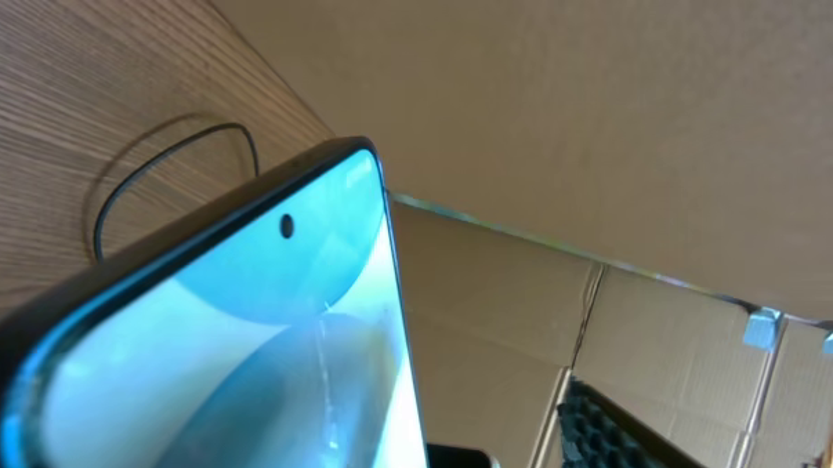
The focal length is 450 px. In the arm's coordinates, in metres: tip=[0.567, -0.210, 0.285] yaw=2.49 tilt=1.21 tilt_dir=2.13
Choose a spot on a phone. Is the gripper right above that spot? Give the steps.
Phone: pixel (199, 374)
Spot straight below the gripper: (387, 408)
Offset right in the picture ≈ -0.026 m
Offset up in the picture ≈ 0.048 m
Picture right, in the arm's axes = (cos(yaw), sin(yaw)) = (cos(2.49), sin(2.49)) = (-0.795, 0.606)
Picture up, in the arm's axes = (-sin(yaw), cos(yaw)) = (-0.606, -0.795)
Move = offset right · picture right + offset up · picture up = -0.026 · (-0.795, 0.606) + 0.048 · (-0.606, -0.795) = (-0.008, -0.054) m
New position = tip + move = (0.567, -0.210) + (-0.008, -0.054) = (0.559, -0.264) m
Distance to move = √((-0.008)² + (-0.054)²) = 0.055 m
Lined up (within 0.02 m)? 0.055 ≥ 0.02, so no
